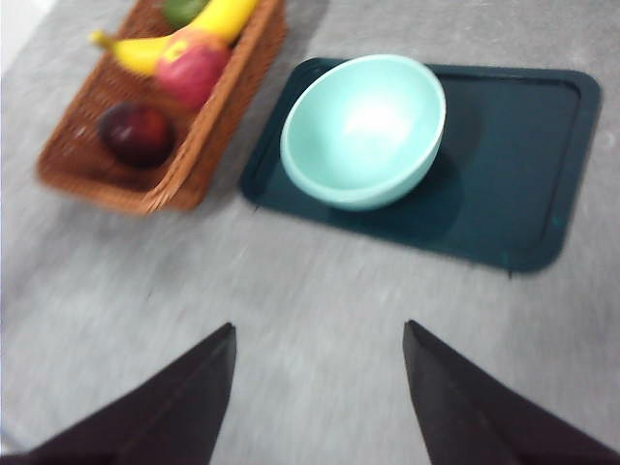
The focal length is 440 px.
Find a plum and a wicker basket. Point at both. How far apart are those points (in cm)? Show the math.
Plum: at (139, 135), depth ≈ 42.1 cm
Wicker basket: at (200, 144), depth ≈ 37.6 cm
Gap in the image plane ≈ 7.3 cm
Depth gap = 42.1 − 37.6 = 4.5 cm
Straight-line distance = √(gap in the image plane² + depth gap²) = √(7.3² + 4.5²) = 8.6 cm
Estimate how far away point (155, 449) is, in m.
0.076
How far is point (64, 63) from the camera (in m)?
0.642
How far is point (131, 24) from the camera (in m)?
0.485
